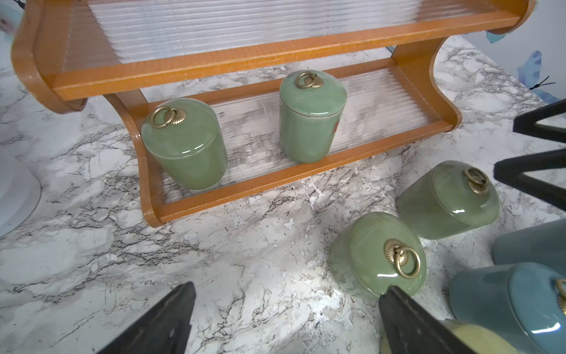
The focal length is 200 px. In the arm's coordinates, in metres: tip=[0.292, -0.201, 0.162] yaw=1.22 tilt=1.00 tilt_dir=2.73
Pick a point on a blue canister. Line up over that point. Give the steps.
Blue canister: pixel (510, 299)
Where the gripper would land: (273, 298)
Gap right in the picture ≈ 0.211 m
Gap up in the picture ≈ -0.004 m
Picture right, in the arm's axes = (cos(yaw), sin(yaw)) = (cos(1.22), sin(1.22)) = (0.344, 0.939)
Picture up, in the arm's axes = (-sin(yaw), cos(yaw)) = (-0.939, 0.344)
Move = gap right · picture right + gap up · picture up = 0.211 · (0.344, 0.939) + (-0.004) · (-0.939, 0.344) = (0.076, 0.197) m
New position = tip + move = (0.292, -0.201) + (0.076, 0.197) = (0.368, -0.004) m
Length of the move = √(0.076² + 0.197²) = 0.211 m
Lined up before moving (within 0.02 m)? 0.211 ≥ 0.02, so no
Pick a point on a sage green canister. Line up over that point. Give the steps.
Sage green canister: pixel (311, 91)
Where the gripper would land: (273, 298)
Gap right in the picture ≈ 0.033 m
Gap up in the picture ≈ 0.187 m
Picture right, in the arm's axes = (cos(yaw), sin(yaw)) = (cos(1.22), sin(1.22)) = (0.344, 0.939)
Picture up, in the arm's axes = (-sin(yaw), cos(yaw)) = (-0.939, 0.344)
Move = gap right · picture right + gap up · picture up = 0.033 · (0.344, 0.939) + 0.187 · (-0.939, 0.344) = (-0.164, 0.095) m
New position = tip + move = (0.292, -0.201) + (-0.164, 0.095) = (0.128, -0.106) m
Length of the move = √((-0.164)² + 0.095²) = 0.190 m
Lined up before moving (within 0.02 m)? 0.190 ≥ 0.02, so no
